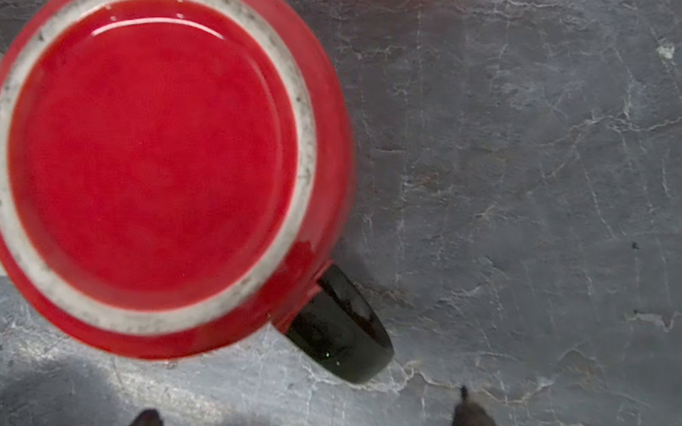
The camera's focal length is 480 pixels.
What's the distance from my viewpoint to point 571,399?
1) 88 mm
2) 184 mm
2
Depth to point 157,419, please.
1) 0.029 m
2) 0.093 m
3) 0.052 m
2
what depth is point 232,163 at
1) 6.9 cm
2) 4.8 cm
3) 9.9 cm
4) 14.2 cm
3
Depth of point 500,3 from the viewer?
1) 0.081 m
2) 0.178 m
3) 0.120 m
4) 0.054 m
2
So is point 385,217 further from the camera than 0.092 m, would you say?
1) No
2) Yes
2
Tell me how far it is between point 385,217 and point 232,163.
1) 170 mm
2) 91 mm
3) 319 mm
2
